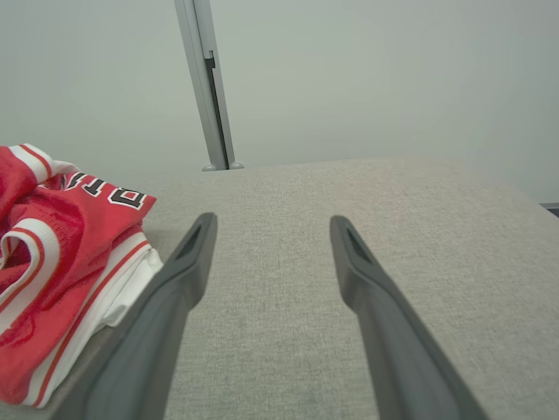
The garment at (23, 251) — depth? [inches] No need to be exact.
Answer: The depth is 7 inches.
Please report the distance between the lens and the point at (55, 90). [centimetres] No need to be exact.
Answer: The point at (55, 90) sits about 62 centimetres away.
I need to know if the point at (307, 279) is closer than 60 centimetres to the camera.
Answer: yes
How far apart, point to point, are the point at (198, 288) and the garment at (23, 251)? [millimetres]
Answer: Straight line: 174 millimetres.
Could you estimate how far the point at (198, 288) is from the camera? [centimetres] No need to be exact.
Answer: Somewhere near 8 centimetres.
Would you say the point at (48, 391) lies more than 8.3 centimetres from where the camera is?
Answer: yes
